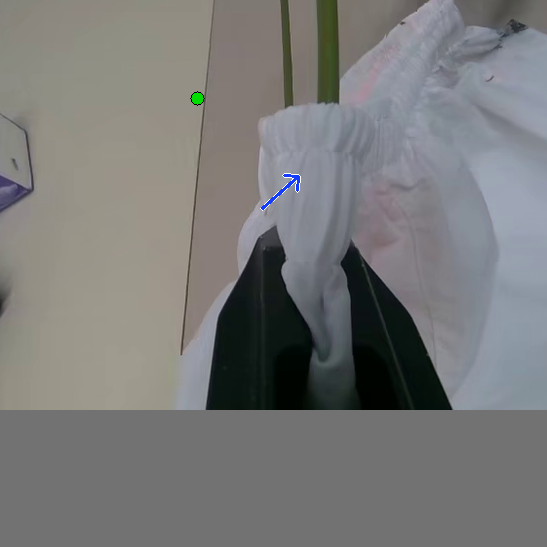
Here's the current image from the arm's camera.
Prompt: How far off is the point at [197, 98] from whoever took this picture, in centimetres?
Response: 35.5 cm.

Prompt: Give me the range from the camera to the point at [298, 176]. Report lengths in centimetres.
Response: The depth is 6.4 cm.

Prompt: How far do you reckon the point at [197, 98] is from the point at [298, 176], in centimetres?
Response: Roughly 31.5 cm in a straight line.

